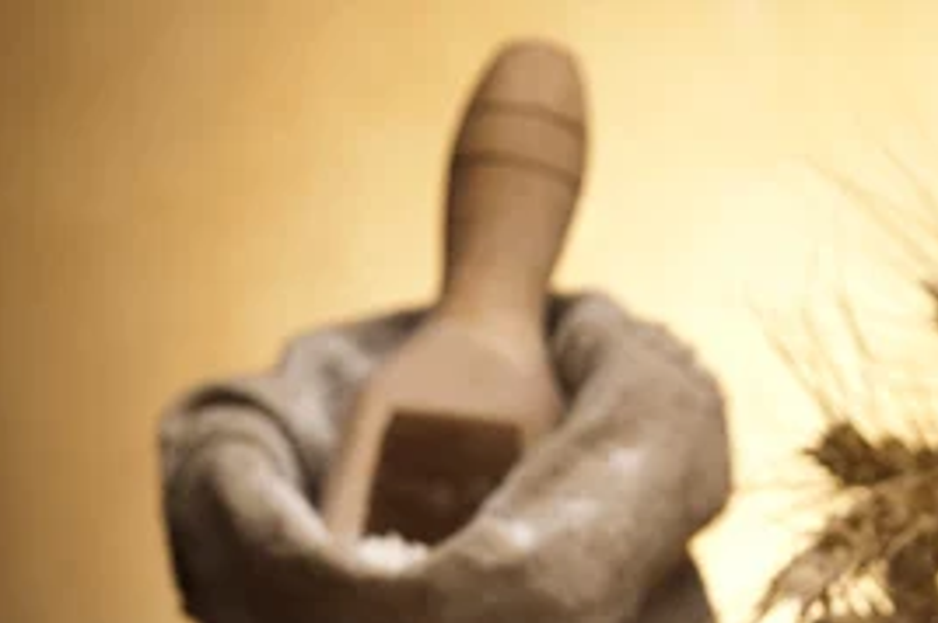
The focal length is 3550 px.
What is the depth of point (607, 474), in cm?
102.1
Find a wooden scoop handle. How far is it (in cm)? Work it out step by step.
Location: (512, 187)
Endpoints: (488, 327), (540, 43)
Size in pixels = sqrt((540 - 488)^2 + (327 - 43)^2) = 289 px
Physical size ≈ 9.0 cm
Distance = focal length * physical size / size in pixels = 3550 * 9.0 / 289 = 110.6 cm
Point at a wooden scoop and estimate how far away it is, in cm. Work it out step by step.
Location: (474, 316)
Endpoints: (404, 537), (558, 47)
Size in pixels = sqrt((558 - 404)^2 + (537 - 47)^2) = 514 px
Physical size ≈ 15.7 cm
Distance = focal length * physical size / size in pixels = 3550 * 15.7 / 514 = 108.4 cm
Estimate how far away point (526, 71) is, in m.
1.12
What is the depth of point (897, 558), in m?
0.98
